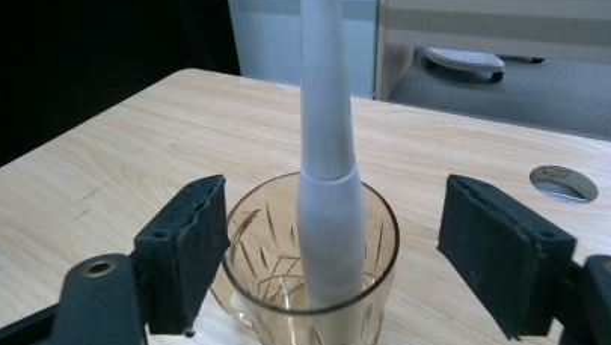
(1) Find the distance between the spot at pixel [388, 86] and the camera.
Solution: 1464 millimetres
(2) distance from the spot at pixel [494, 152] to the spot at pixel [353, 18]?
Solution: 1085 millimetres
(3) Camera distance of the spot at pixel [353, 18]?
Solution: 1248 millimetres
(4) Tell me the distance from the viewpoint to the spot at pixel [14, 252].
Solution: 278 millimetres
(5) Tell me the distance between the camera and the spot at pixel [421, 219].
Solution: 268 millimetres
